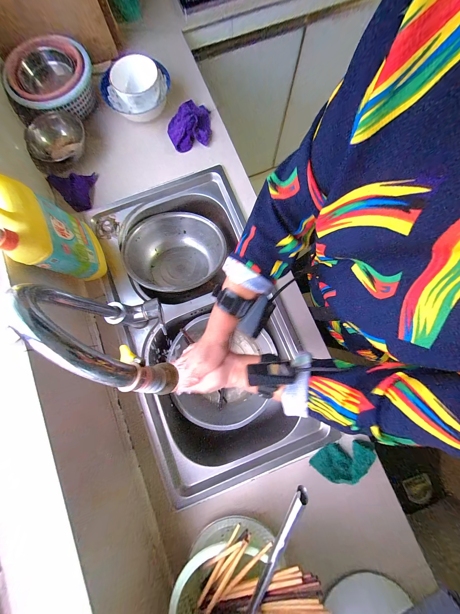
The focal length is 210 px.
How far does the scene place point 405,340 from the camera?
200mm

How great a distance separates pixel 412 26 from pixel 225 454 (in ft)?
2.141

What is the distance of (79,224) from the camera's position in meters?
0.477

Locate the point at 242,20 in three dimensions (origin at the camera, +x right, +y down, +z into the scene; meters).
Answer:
(0.044, -1.014, 0.728)

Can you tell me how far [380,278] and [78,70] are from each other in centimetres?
92.2

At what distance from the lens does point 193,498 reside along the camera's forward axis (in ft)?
1.488

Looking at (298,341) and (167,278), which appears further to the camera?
(167,278)

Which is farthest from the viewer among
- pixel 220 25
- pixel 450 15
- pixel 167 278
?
pixel 220 25

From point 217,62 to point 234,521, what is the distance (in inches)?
56.14

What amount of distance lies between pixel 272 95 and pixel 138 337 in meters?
1.290

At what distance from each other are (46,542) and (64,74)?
41.27 inches

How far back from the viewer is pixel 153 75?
1.931 feet

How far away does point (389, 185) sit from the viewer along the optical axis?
171mm

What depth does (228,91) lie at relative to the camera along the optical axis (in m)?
0.881

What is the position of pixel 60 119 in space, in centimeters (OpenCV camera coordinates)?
(-43.7, -48.2, 52.8)

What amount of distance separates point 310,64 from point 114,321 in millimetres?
1403

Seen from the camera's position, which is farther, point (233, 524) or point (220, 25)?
point (220, 25)

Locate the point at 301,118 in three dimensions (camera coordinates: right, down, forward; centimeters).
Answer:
(39.2, -102.8, 112.1)

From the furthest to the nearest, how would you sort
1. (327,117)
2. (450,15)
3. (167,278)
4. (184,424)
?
1. (167,278)
2. (184,424)
3. (327,117)
4. (450,15)

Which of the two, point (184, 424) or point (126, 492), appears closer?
point (126, 492)

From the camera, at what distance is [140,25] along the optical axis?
657 mm

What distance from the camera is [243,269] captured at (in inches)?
12.26

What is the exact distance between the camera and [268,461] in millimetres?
462
